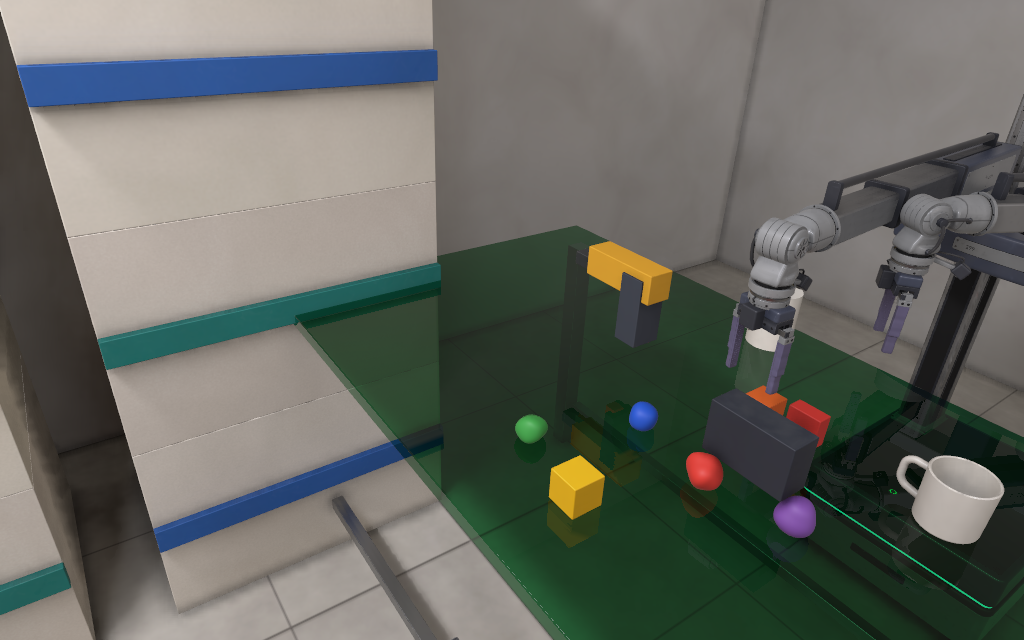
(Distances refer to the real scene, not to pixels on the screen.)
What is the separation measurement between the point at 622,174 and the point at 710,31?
0.732 metres

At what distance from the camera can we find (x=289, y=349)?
1.481 meters

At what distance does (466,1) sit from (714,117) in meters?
1.479

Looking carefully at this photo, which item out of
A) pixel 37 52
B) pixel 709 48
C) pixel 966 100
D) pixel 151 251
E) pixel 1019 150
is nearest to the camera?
pixel 37 52

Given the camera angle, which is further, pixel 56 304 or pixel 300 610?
pixel 56 304

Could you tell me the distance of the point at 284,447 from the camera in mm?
1579

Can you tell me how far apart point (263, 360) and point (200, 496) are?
13.80 inches

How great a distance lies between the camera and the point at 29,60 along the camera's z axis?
1024mm

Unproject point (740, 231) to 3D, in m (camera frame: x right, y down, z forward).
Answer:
(1.199, -0.464, 3.509)

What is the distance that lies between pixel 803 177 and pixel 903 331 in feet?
2.711

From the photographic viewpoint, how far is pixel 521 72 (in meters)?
2.490

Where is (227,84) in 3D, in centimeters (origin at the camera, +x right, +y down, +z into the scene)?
(-50.1, -41.5, 117.8)

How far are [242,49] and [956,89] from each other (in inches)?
101.77

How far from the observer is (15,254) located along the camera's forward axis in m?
1.811

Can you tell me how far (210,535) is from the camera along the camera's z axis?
156.1 cm

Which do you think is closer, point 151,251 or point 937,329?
point 151,251

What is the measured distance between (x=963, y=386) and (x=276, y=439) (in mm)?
2557

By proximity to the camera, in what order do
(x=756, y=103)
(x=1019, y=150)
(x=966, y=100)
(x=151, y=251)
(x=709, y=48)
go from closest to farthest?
(x=151, y=251)
(x=1019, y=150)
(x=966, y=100)
(x=709, y=48)
(x=756, y=103)

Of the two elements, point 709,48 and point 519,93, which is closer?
point 519,93

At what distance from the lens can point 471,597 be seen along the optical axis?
65.88 inches

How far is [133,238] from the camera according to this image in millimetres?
1208

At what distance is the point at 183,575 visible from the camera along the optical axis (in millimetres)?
1563

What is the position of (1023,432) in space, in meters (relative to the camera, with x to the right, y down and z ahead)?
(1.814, 0.399, 2.371)
